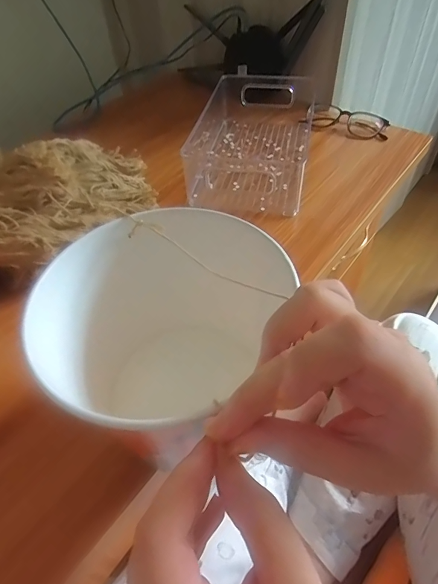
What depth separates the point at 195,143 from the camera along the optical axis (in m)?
0.609

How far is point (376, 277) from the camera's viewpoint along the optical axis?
4.423ft

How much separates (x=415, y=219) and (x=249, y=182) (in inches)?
41.43

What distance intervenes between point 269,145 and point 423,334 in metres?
0.362

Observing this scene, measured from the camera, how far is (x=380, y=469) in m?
0.165

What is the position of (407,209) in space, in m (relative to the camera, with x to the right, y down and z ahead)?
(0.676, -0.297, 1.358)

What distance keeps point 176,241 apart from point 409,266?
130.4cm

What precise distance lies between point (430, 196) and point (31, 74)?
1340 millimetres

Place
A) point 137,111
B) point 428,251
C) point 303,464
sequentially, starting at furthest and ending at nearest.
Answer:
1. point 428,251
2. point 137,111
3. point 303,464

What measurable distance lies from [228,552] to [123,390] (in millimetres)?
227

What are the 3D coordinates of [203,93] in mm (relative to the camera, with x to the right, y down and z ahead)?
(-30, -392, 748)

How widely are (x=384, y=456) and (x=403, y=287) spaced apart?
4.387 ft

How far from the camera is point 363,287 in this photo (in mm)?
1336

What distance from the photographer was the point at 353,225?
0.476 metres

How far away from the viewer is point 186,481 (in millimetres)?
153

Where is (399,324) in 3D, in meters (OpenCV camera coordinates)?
(0.267, 0.048, 0.560)

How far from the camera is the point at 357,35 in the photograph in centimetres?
69.3

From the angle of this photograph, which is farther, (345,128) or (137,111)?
(137,111)

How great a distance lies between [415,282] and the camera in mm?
1359

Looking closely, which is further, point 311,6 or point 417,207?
point 417,207

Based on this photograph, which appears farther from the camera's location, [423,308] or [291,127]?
[423,308]

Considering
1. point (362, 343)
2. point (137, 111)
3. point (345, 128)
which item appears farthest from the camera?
point (137, 111)

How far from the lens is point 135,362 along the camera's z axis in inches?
12.59
